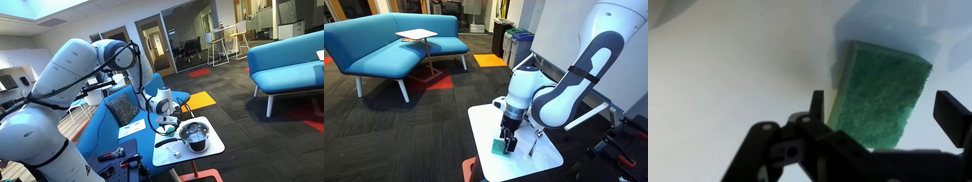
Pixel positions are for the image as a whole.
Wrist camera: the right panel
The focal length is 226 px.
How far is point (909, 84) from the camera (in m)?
0.172
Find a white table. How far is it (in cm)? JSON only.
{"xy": [729, 87], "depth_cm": 16.6}
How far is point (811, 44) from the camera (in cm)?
16.4
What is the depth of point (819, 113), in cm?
12.9
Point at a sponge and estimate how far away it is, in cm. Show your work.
Pixel: (881, 93)
Edges: (838, 87), (913, 107)
Apparent size = √((913 − 838)² + (107 − 87)²) = 78 px
Physical size ≈ 6.2 cm
Depth = focal length × physical size / apparent size = 226 × 6.2 / 78 = 18.0 cm
